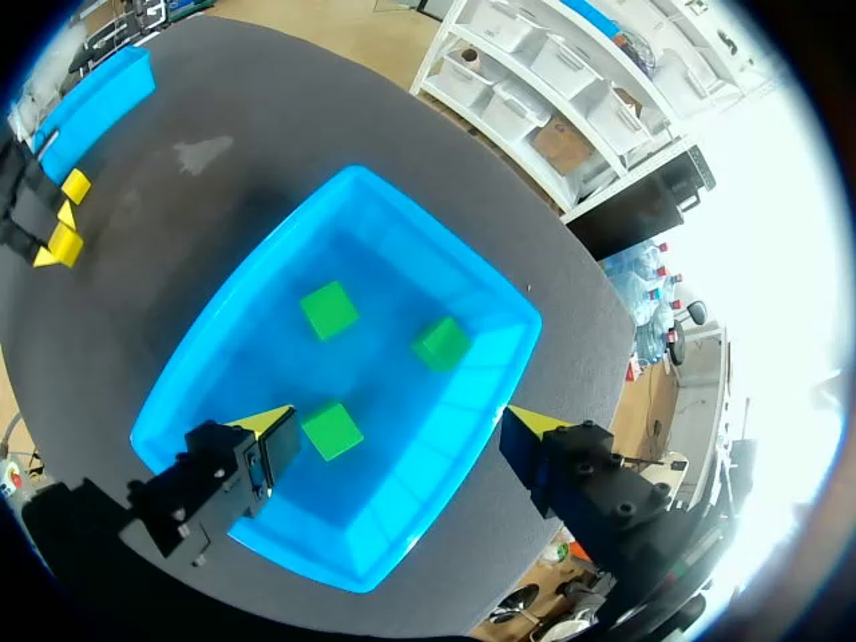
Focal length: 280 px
For my lab report, what is the width of the green cube @ (328, 308)?
2.8 centimeters
